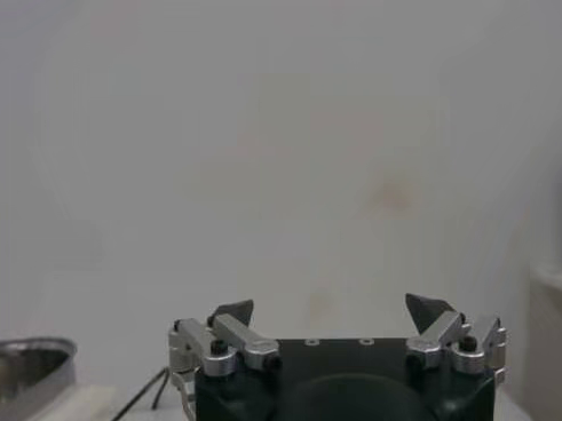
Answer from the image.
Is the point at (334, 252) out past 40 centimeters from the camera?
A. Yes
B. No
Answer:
A
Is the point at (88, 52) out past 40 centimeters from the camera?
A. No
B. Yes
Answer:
B
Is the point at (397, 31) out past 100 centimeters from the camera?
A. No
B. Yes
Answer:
A
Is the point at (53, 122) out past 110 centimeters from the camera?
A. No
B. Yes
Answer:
A
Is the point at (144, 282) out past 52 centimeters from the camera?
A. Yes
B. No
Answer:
A
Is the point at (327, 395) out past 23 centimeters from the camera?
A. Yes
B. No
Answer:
B
